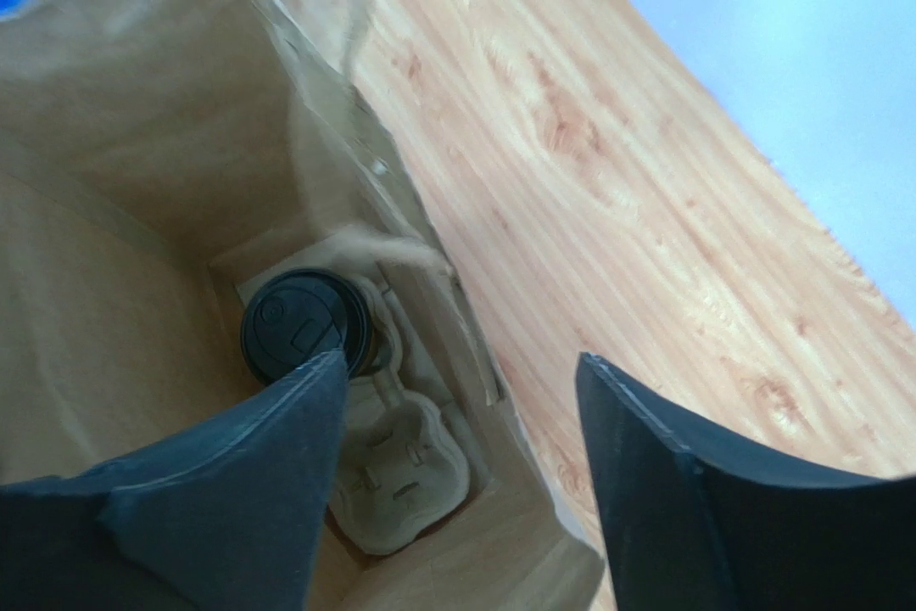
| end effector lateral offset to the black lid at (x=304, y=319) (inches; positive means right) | -4.1 |
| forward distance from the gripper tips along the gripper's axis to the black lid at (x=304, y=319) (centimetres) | 14.0 |
